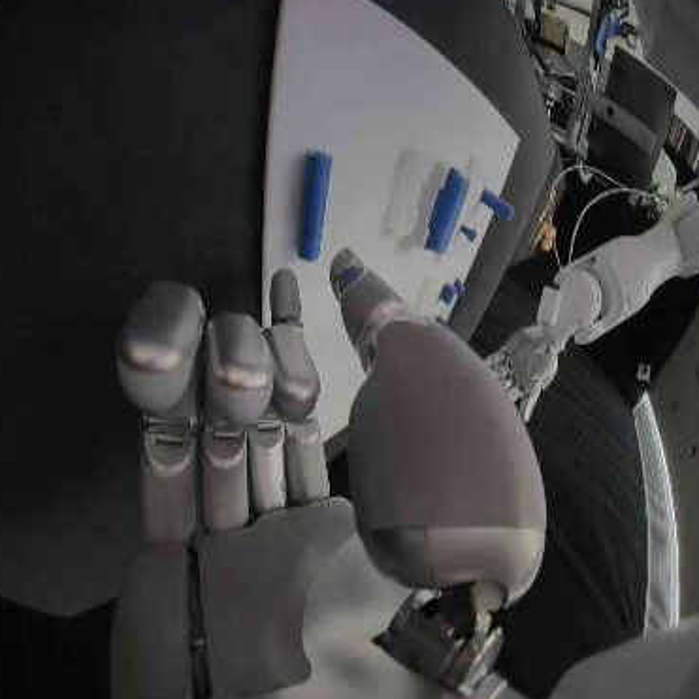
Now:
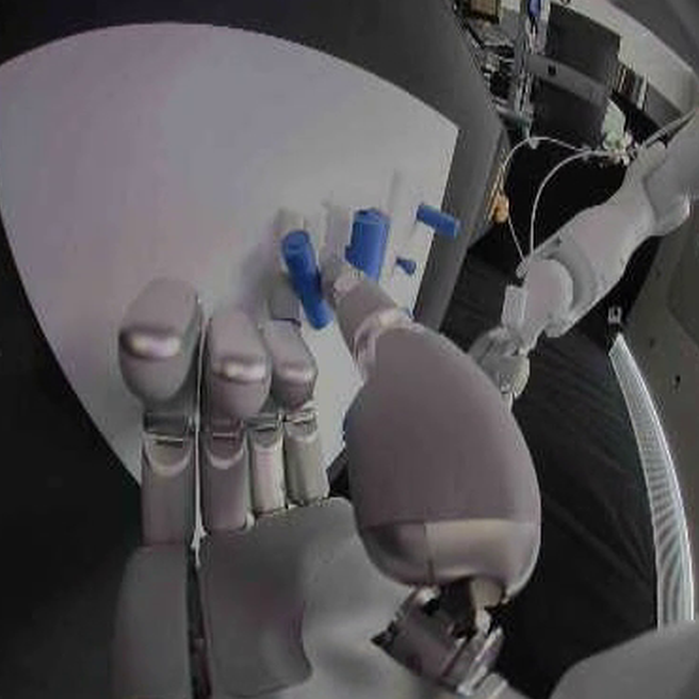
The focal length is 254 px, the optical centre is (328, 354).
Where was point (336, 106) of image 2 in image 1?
[444, 90]
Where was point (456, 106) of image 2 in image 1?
[518, 117]
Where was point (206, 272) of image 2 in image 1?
[358, 158]
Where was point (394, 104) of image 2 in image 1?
[477, 102]
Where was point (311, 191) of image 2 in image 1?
[421, 140]
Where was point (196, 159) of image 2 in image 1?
[373, 85]
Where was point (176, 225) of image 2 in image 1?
[354, 117]
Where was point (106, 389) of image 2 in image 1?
[278, 200]
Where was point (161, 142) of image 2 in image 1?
[360, 65]
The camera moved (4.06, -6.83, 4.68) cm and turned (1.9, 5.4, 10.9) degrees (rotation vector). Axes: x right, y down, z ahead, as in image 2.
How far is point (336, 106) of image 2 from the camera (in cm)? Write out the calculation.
In image 1: (444, 90)
Lens distortion: too large to triangulate
Depth ≈ 11.4 cm
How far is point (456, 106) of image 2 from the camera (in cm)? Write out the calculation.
In image 1: (518, 117)
Lens distortion: too large to triangulate
Depth ≈ 22.6 cm
